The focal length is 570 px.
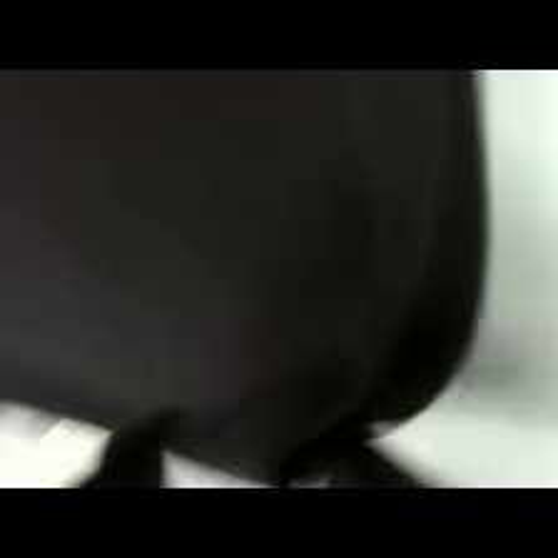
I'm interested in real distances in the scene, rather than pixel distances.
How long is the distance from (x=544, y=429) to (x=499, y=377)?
1.8cm

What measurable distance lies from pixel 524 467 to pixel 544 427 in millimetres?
16

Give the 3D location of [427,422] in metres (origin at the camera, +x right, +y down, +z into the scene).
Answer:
(0.053, 0.032, 0.163)

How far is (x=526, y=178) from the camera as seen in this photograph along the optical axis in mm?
113

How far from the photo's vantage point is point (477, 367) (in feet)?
0.466

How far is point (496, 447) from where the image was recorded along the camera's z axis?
0.154 meters

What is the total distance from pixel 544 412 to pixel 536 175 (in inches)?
2.42

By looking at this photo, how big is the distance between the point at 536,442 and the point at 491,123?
8.3cm

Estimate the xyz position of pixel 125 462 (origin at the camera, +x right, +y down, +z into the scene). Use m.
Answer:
(-0.029, 0.038, 0.142)

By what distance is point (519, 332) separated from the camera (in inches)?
5.21

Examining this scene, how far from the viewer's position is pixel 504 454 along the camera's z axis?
15.4 cm

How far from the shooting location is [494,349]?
138 millimetres

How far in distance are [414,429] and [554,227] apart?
75 mm

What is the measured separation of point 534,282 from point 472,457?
0.060 meters

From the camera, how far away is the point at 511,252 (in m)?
0.122

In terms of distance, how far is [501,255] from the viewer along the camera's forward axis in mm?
123

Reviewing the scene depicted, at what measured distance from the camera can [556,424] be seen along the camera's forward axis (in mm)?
140

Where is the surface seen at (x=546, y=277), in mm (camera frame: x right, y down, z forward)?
(65, -7, 122)
